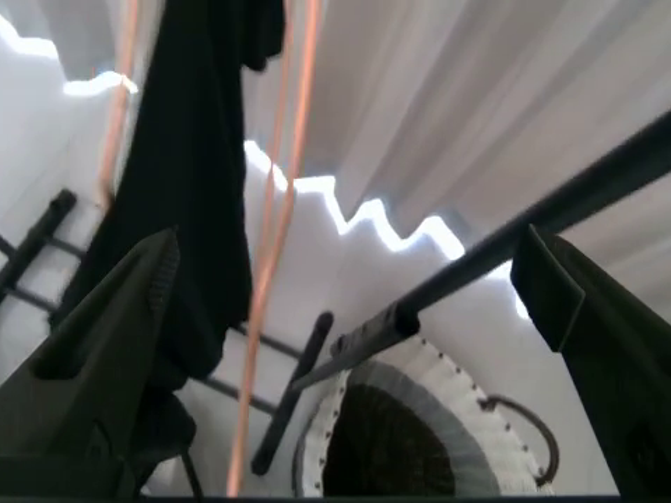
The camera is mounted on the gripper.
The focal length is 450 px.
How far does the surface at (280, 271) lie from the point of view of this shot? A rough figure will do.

I'd say 46 inches.

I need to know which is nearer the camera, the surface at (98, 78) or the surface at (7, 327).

The surface at (7, 327) is closer to the camera.

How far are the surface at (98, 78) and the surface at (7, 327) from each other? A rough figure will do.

Somewhere around 27 inches.

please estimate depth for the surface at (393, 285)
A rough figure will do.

About 48 inches from the camera.

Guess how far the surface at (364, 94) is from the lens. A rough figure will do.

Roughly 38 inches from the viewpoint.

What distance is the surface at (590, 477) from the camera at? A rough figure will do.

I'd say 45 inches.

